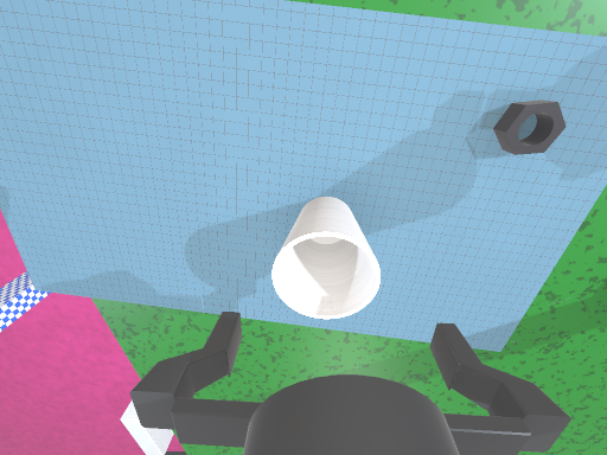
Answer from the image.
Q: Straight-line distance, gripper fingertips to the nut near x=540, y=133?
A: 19.5 centimetres.
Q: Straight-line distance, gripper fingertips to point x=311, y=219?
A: 7.1 centimetres.
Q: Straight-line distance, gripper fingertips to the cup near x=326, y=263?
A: 8.7 centimetres.
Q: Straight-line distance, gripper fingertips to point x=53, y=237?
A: 29.6 centimetres.
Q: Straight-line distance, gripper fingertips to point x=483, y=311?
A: 20.9 centimetres.
